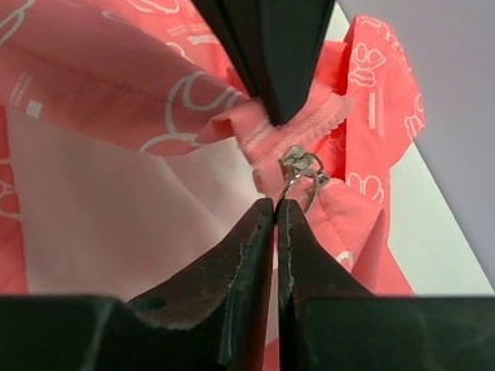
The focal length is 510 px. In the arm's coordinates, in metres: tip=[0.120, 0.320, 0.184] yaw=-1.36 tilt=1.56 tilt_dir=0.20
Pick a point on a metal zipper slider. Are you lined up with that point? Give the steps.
Metal zipper slider: pixel (300, 166)
Going straight down, the gripper lands at: (25, 341)
Error right in the image ≈ 0.007 m
Error up in the image ≈ 0.017 m
Image right, in the arm's axes = (cos(yaw), sin(yaw)) = (cos(-1.36), sin(-1.36)) = (0.209, -0.978)
Image up, in the arm's axes = (-sin(yaw), cos(yaw)) = (0.978, 0.209)
Move = error right × image right + error up × image up = 0.007 × (0.209, -0.978) + 0.017 × (0.978, 0.209) = (0.018, -0.003) m
Target = tip + move = (0.120, 0.320) + (0.018, -0.003) = (0.138, 0.317) m
Distance to move = √(0.018² + (-0.003)²) = 0.018 m
Lined up (within 0.02 m)? 0.018 < 0.02, so yes
